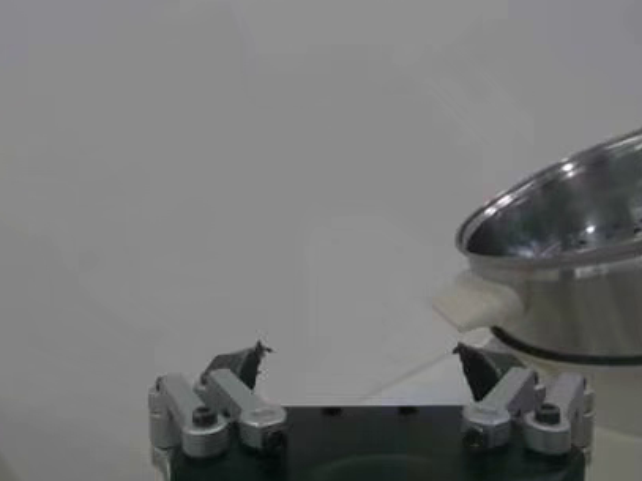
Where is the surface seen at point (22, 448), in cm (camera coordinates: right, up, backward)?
(-40.1, -28.0, -70.5)

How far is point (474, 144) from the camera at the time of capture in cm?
68.6

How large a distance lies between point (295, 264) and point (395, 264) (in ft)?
0.442

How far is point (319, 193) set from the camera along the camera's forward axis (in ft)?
2.235

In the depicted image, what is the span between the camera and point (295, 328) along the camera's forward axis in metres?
0.710

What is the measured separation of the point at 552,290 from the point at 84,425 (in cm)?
64.6

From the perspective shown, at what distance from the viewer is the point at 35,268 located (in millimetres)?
665

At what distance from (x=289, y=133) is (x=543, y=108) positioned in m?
0.341

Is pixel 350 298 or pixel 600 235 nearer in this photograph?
pixel 600 235

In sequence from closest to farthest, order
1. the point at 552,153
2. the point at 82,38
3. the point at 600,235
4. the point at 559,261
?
the point at 559,261 → the point at 600,235 → the point at 82,38 → the point at 552,153

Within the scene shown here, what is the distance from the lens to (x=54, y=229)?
25.95 inches

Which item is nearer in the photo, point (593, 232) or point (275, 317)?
point (593, 232)

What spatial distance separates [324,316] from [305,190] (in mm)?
173

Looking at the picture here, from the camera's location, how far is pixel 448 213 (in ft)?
2.297

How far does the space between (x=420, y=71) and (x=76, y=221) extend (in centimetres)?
47.8

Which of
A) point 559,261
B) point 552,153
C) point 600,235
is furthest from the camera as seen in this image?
point 552,153

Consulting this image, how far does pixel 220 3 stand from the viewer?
2.076ft

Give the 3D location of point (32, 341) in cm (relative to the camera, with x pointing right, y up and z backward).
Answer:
(-37.5, -13.1, -68.0)

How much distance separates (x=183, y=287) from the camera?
2.252 ft

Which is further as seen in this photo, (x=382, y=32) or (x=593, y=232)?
(x=382, y=32)

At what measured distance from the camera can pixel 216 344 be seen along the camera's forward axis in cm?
70.3

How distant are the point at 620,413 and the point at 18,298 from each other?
2.210 ft

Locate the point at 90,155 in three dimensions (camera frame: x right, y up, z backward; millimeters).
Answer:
(-286, 106, -648)
